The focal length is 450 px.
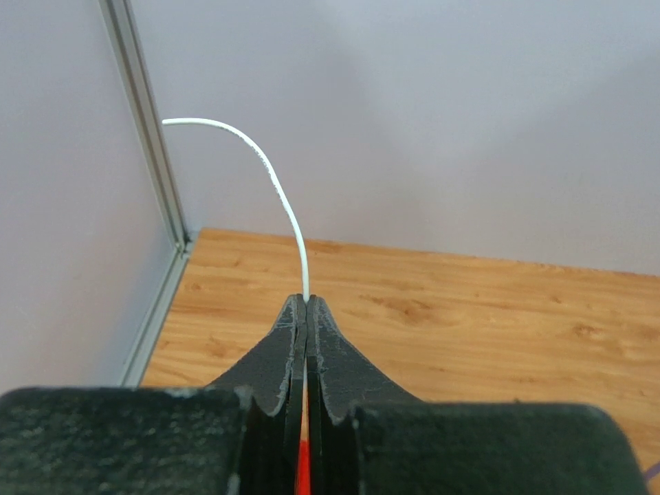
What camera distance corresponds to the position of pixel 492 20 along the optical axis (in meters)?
0.58

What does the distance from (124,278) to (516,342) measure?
0.68 m

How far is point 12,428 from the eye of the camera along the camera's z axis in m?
0.03

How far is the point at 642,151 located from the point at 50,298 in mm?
871

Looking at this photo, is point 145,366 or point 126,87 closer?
point 126,87

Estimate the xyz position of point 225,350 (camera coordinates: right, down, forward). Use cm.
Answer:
(-17.6, 17.4, 74.1)

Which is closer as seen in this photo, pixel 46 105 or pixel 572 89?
pixel 46 105

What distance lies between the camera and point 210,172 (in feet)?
2.66

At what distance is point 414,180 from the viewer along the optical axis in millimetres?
784

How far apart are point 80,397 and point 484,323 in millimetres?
840

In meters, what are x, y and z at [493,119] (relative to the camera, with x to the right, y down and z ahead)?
(0.246, -0.194, 0.685)

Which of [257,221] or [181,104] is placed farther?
[257,221]

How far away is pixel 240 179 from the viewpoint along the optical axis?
2.689 ft

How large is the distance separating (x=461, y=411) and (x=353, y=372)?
5.4cm

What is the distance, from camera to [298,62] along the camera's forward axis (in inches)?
25.32

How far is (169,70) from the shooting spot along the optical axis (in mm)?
665

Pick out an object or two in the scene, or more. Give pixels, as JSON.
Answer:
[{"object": "hair-thin white cable", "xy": [282, 194]}]

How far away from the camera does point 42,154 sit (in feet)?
1.63
